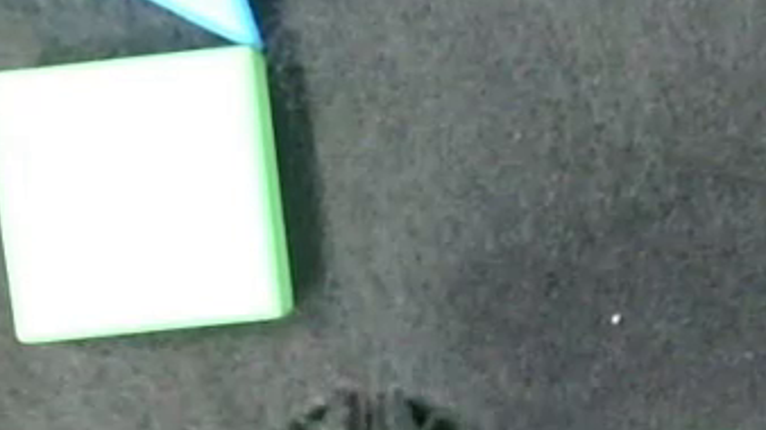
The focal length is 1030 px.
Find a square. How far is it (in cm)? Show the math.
Location: (137, 184)
Edge pixels: (123, 58), (151, 329)
Apparent span = √((151 - 123)² + (329 - 58)²) = 272 px
Real span ≈ 3.5 cm
Distance from the camera = focal length × real span / apparent span = 1030 × 3.5 / 272 = 13.3 cm
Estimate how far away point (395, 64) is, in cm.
13.8
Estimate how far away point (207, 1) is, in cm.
13.0
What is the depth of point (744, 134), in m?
0.136
